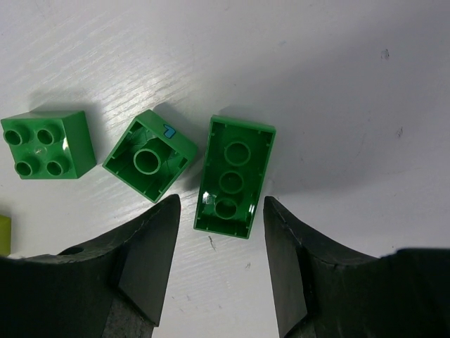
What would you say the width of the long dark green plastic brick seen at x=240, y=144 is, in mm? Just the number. 31
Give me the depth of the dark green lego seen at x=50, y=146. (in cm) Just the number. 13
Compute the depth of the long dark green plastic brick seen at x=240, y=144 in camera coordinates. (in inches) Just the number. 6
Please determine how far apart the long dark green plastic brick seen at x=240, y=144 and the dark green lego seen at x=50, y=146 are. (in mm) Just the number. 93
